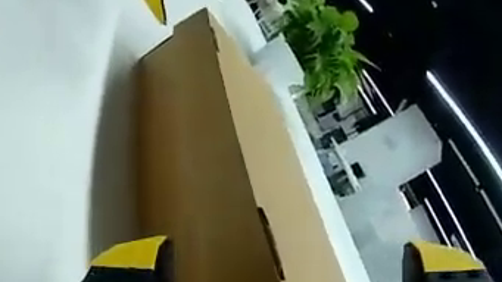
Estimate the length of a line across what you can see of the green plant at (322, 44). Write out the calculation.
Real size ~ 18.5 cm
Endpoints: (296, 55), (355, 31)
Size in pixels = sqrt((355 - 296)**2 + (55 - 31)**2) = 64 px
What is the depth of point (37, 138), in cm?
14.1
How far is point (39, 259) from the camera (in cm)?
10.4
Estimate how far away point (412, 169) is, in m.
5.011
